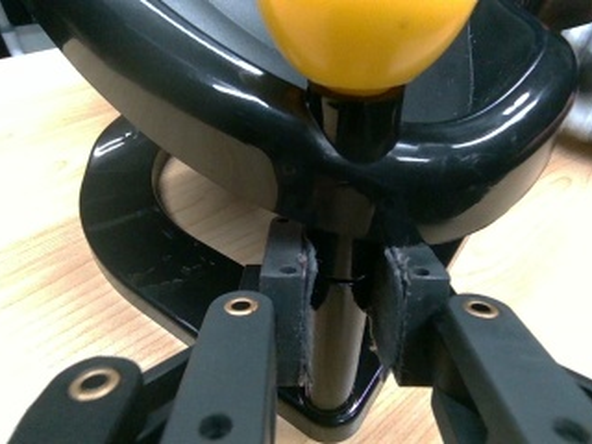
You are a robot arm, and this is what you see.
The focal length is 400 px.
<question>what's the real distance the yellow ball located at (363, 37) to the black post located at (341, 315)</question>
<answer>6.0 cm</answer>
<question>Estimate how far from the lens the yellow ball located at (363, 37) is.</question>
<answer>5.6 cm</answer>
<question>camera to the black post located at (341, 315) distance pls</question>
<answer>9.3 cm</answer>
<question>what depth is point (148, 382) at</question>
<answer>6.3 cm</answer>
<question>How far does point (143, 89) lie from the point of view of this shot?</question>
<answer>7.8 cm</answer>
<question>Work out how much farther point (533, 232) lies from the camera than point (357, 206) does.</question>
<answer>13.3 cm</answer>
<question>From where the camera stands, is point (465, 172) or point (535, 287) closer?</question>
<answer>point (465, 172)</answer>
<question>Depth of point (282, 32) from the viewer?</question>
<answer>6.0 cm</answer>
